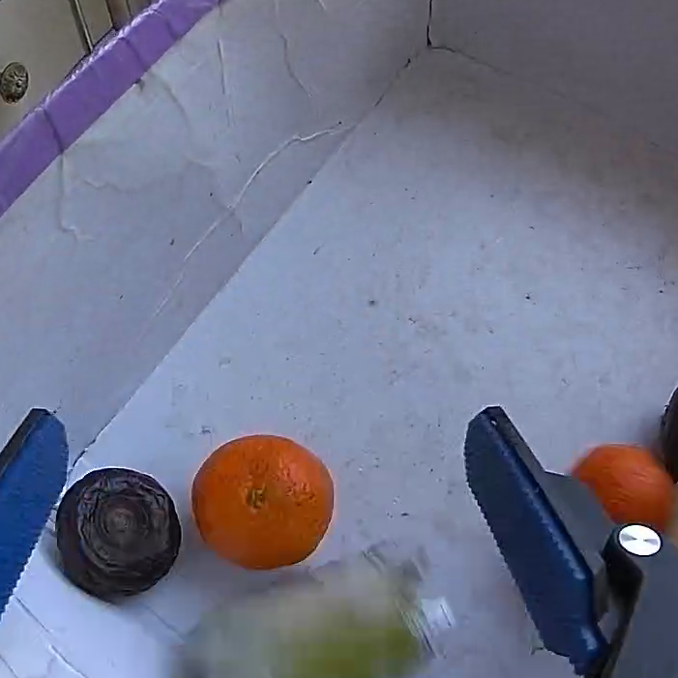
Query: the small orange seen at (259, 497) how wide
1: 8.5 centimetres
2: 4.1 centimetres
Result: 2
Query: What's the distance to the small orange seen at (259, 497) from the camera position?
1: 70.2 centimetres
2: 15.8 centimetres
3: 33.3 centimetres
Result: 2
